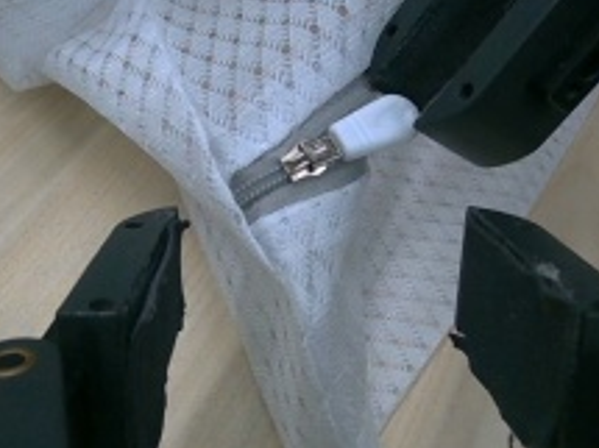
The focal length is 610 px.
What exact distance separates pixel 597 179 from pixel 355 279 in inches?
3.54

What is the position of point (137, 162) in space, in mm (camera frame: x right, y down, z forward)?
(-46, -18, 171)

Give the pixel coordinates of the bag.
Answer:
(240, 45)

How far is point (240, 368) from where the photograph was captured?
0.147 metres

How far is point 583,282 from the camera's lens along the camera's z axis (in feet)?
0.248

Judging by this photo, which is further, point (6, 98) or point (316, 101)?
point (6, 98)

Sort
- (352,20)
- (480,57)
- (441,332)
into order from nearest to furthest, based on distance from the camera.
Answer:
(480,57) → (352,20) → (441,332)

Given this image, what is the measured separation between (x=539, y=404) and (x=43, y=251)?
4.89 inches

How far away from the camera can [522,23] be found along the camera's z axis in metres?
0.107

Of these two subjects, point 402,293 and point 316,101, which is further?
point 402,293

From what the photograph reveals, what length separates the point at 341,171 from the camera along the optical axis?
0.121 meters

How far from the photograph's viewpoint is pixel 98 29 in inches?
6.00

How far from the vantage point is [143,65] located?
13.3 cm

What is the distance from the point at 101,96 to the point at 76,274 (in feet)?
0.152

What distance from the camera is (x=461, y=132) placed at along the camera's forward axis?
116 mm

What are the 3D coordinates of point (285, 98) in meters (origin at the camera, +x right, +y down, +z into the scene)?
(-0.003, -0.027, 0.129)

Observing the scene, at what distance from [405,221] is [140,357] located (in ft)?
0.388

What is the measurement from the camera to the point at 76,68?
0.144 meters
